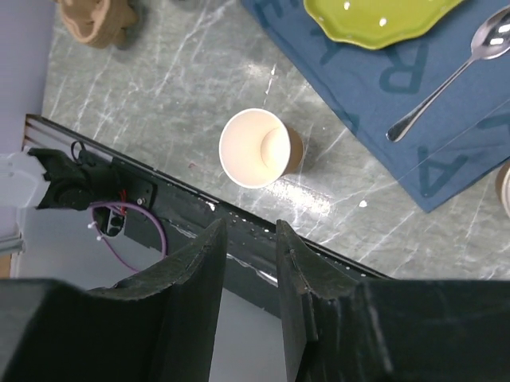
To slide the yellow-green dotted plate seen at (x=372, y=24) to the nearest side edge of the photo, which way should it move, right or left?
Answer: right
Does the yellow-green dotted plate seen at (x=372, y=24) appear somewhere other than right of the photo's centre?
Answer: no
